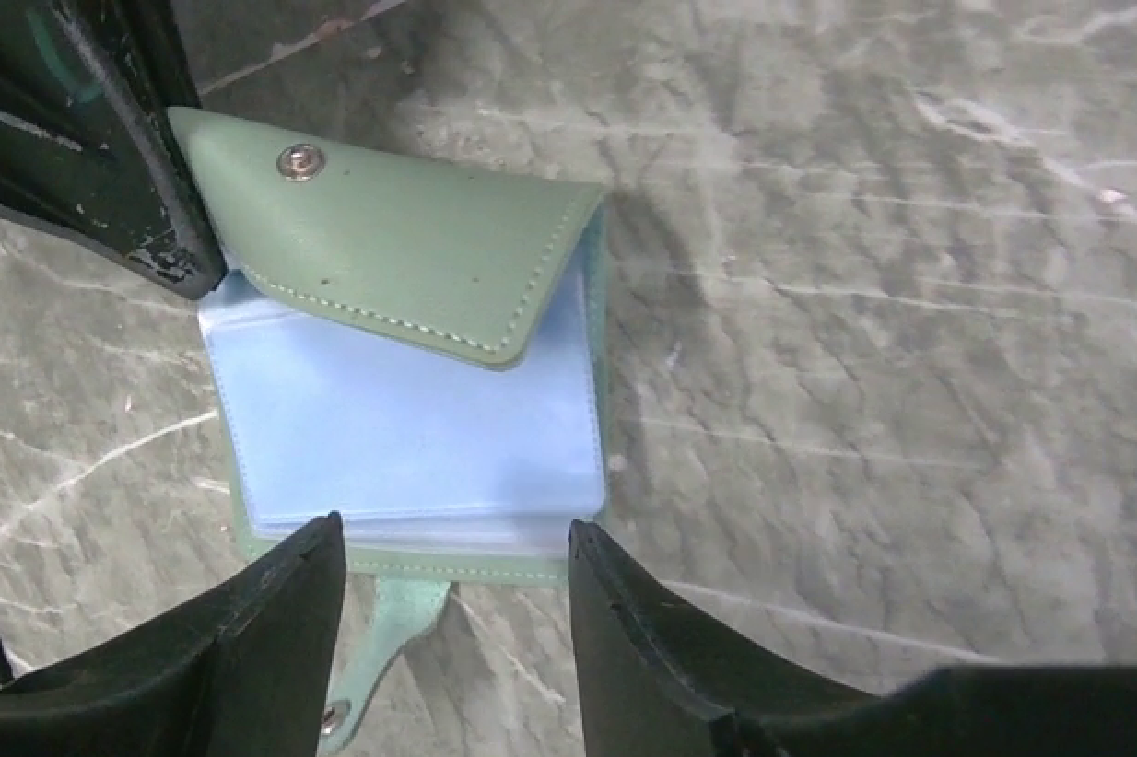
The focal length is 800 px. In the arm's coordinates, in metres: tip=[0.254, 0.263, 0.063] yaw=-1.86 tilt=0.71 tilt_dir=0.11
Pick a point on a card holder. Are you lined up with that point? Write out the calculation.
Card holder: pixel (400, 317)
Spot straight below the gripper: (513, 481)
Offset right in the image ≈ -0.009 m
Offset up in the image ≈ 0.041 m
Image right, in the arm's axes = (cos(yaw), sin(yaw)) = (cos(-1.86), sin(-1.86)) = (-0.285, -0.958)
Image up, in the arm's axes = (-sin(yaw), cos(yaw)) = (0.958, -0.285)
Move = offset right × image right + offset up × image up = -0.009 × (-0.285, -0.958) + 0.041 × (0.958, -0.285) = (0.042, -0.003) m
Goal = tip + move = (0.254, 0.263) + (0.042, -0.003) = (0.296, 0.260) m
Length of the move = √(0.042² + (-0.003)²) = 0.042 m
Lined up (within 0.02 m)? 0.042 ≥ 0.02, so no
